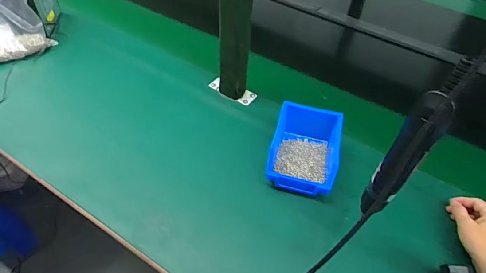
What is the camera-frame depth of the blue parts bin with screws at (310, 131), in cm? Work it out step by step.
Edges: (314, 107), (296, 192)
True size across the view ≈ 15.2 cm
Size in pixels = sqrt((314 - 296)^2 + (192 - 107)^2) = 87 px
Focal length ≈ 350 px
Depth = focal length * true size / size in pixels = 350 * 15.2 / 87 = 61.1 cm
